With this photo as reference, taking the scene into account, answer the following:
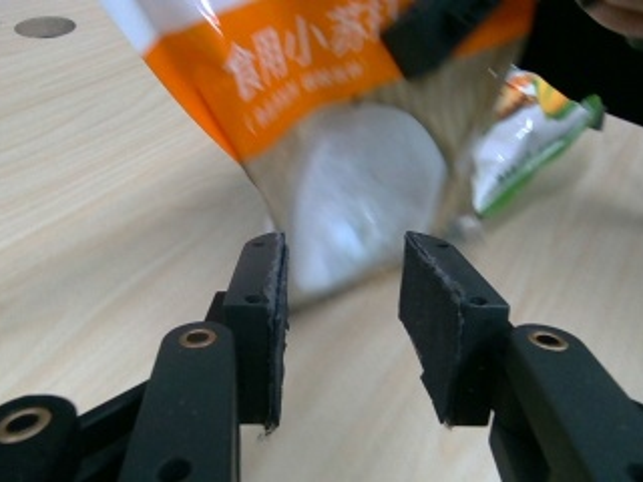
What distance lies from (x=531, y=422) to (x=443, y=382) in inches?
0.83

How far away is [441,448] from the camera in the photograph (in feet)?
0.572

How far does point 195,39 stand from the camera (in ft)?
0.396

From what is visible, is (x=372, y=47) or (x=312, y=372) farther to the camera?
(x=312, y=372)

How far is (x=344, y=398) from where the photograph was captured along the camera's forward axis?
0.183 metres

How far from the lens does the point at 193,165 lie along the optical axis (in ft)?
0.900

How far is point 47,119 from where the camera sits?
0.290 meters

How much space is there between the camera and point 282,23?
0.427ft

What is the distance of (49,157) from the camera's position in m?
0.264

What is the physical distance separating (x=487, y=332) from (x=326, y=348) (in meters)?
0.130

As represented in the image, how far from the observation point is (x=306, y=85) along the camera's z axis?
14.3 centimetres

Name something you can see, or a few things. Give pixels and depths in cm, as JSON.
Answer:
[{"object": "bag", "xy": [324, 121], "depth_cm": 15.2}]

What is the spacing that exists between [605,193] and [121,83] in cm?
36.3

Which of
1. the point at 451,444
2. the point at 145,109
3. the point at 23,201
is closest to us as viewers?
the point at 451,444

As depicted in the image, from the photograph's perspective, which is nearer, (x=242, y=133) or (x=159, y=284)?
(x=242, y=133)

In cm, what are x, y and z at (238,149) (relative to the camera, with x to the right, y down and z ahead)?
(-2.7, -2.9, 13.8)

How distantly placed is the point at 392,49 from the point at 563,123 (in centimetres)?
19.5

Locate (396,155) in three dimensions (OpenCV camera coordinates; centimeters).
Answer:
(2.9, -3.3, 17.0)
